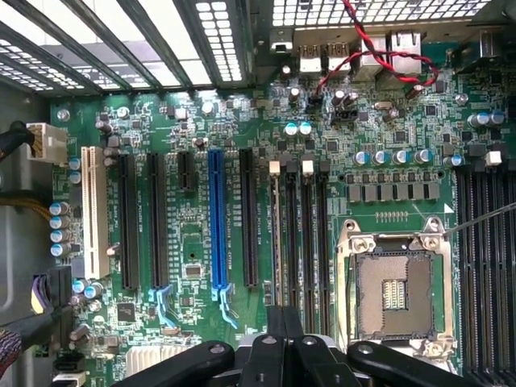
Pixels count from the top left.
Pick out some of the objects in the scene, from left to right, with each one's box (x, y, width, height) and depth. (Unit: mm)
1. white power connector: [27, 123, 42, 41]; 199 mm
2. green motherboard: [50, 45, 464, 342]; 212 mm
3. blue cylindrical capacitor: [72, 279, 18, 14]; 210 mm
4. white expansion slot: [81, 147, 29, 132]; 203 mm
5. blue cylindrical capacitor: [84, 282, 19, 17]; 210 mm
6. black expansion slot: [118, 155, 21, 134]; 211 mm
7. black expansion slot: [147, 153, 22, 135]; 210 mm
8. black expansion slot: [177, 151, 20, 42]; 209 mm
9. blue expansion slot: [208, 149, 29, 179]; 206 mm
10. black expansion slot: [239, 148, 20, 139]; 208 mm
11. black memory slot: [285, 173, 14, 135]; 213 mm
12. black memory slot: [301, 177, 14, 155]; 212 mm
13. black memory slot: [317, 174, 14, 161]; 210 mm
14. blue cylindrical capacitor: [353, 151, 16, 15]; 206 mm
15. black expansion slot: [456, 167, 60, 218]; 209 mm
16. black memory slot: [456, 169, 22, 204]; 210 mm
17. blue cylindrical capacitor: [468, 112, 21, 16]; 204 mm
18. black memory slot: [503, 173, 13, 204]; 208 mm

